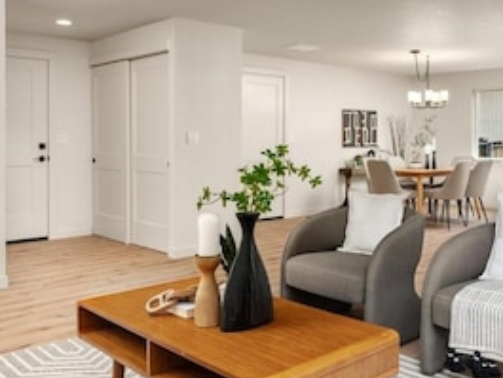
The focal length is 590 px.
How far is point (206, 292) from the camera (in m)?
2.207
